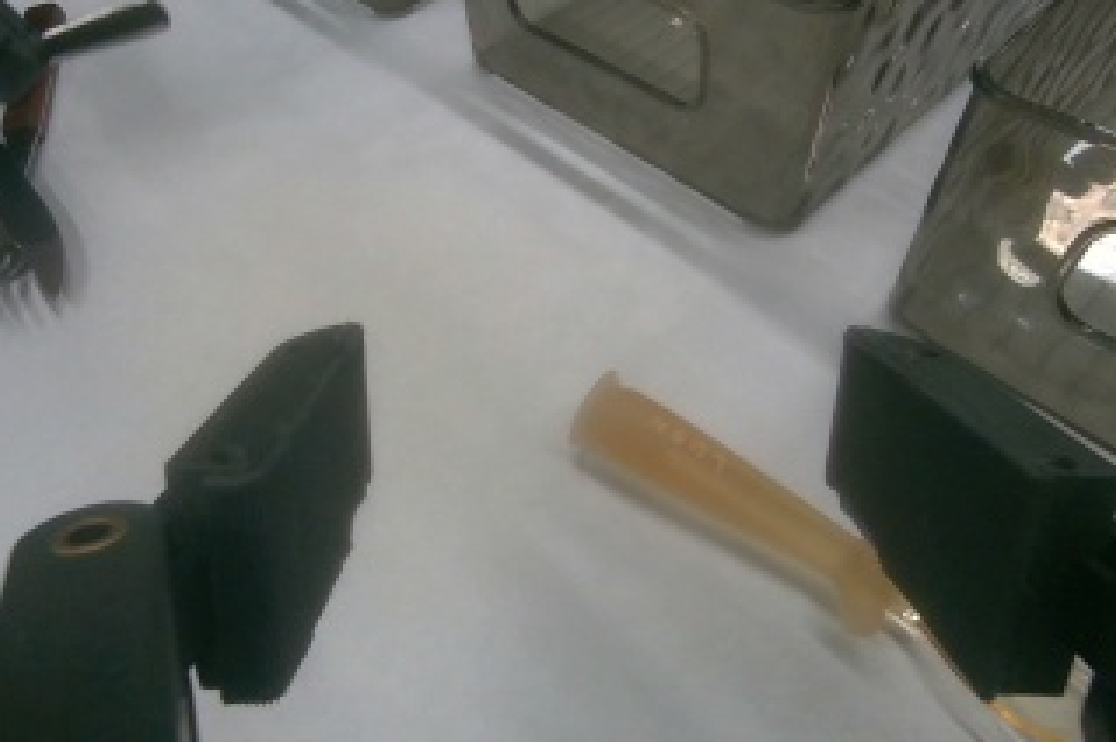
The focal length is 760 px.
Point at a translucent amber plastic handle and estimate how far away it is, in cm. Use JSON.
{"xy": [631, 435], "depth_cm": 18.2}
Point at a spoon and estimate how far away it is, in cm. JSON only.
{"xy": [106, 29], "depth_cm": 27.0}
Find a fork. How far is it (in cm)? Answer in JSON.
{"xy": [5, 260], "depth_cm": 25.5}
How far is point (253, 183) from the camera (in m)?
0.272
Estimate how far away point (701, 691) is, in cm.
15.8
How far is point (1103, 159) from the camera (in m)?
0.142
